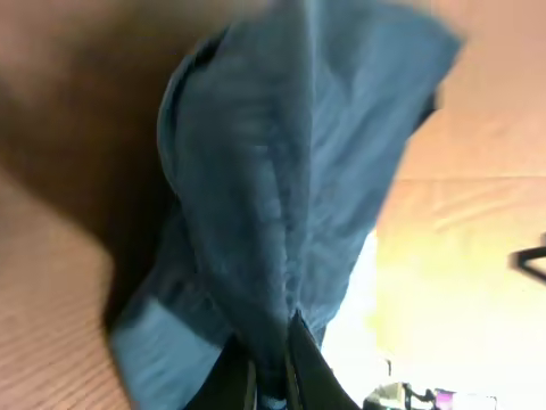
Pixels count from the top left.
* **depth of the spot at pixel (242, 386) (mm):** 60
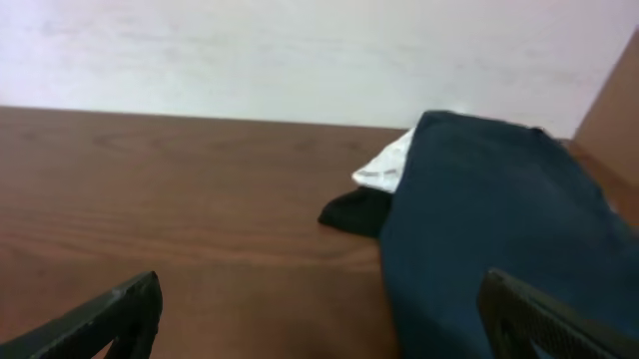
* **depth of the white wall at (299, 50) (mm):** 537
